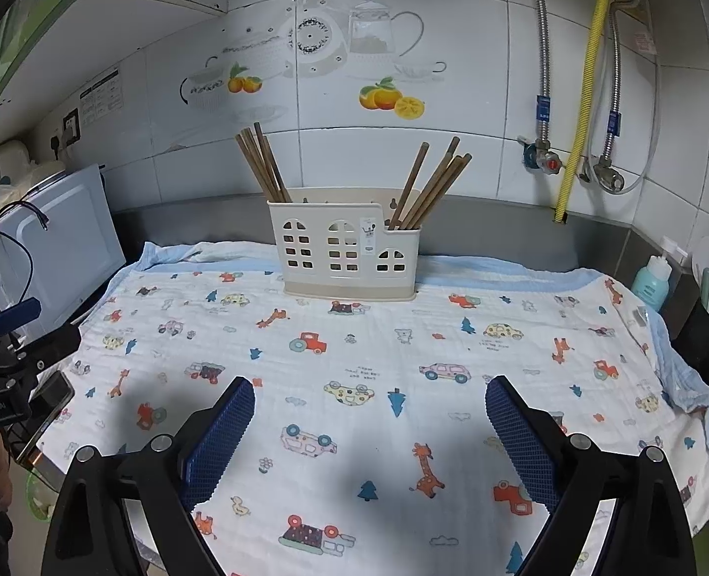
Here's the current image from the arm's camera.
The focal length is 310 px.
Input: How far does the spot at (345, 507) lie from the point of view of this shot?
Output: 7.9 in, roughly.
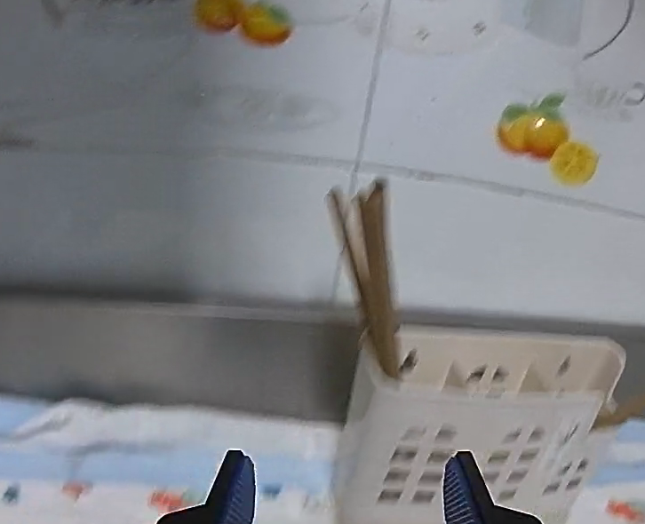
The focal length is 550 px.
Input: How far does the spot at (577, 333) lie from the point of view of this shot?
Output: 17.9 in, roughly.
